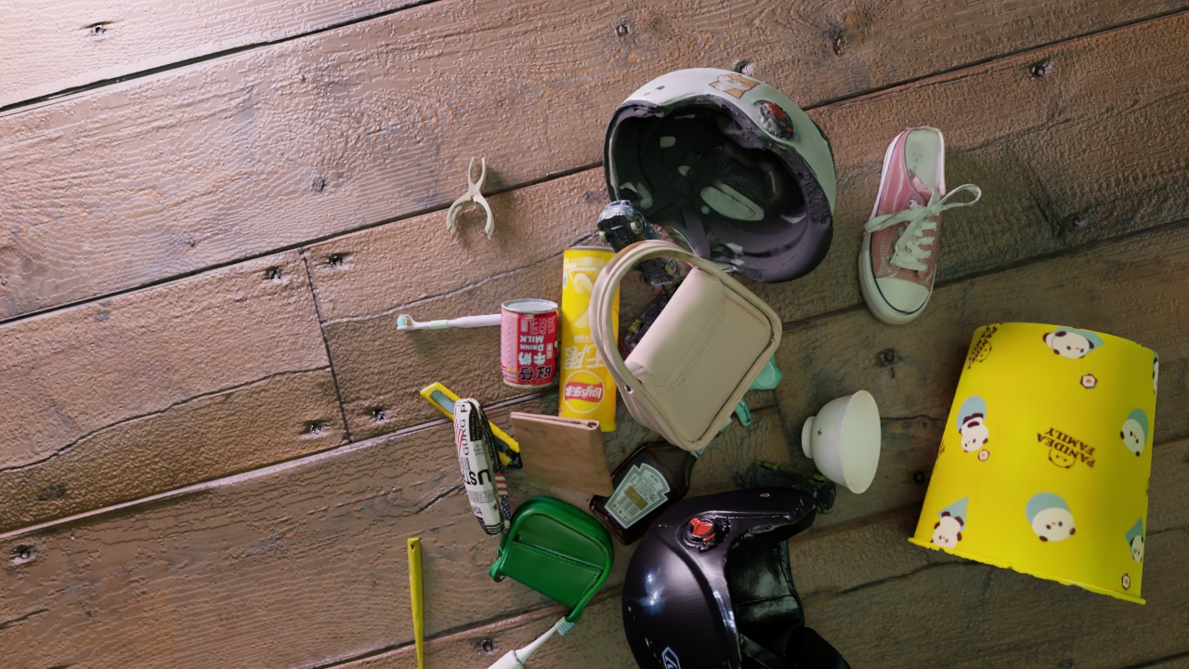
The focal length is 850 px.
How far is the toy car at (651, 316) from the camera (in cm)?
101.4
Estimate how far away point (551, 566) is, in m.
0.97
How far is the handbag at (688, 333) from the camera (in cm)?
92.7
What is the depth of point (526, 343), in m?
0.96
